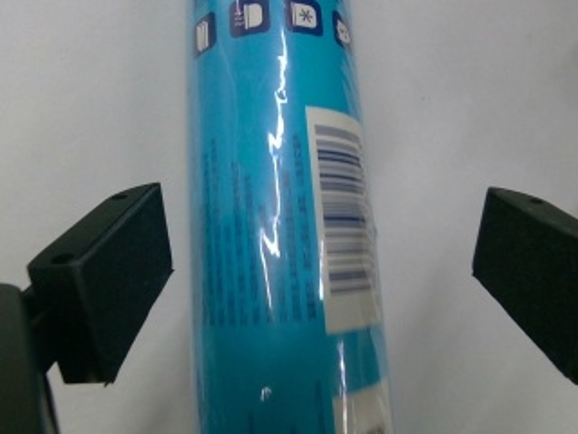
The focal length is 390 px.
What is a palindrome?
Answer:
It is a word or phrase that reads the same forwards and backwards.
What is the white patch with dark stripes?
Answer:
It is a barcode.
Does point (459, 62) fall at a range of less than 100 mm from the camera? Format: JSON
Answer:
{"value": false}
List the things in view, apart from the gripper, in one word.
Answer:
Package
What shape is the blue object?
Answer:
It is a long cylinder.
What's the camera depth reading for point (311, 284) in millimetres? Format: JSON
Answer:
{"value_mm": 100}
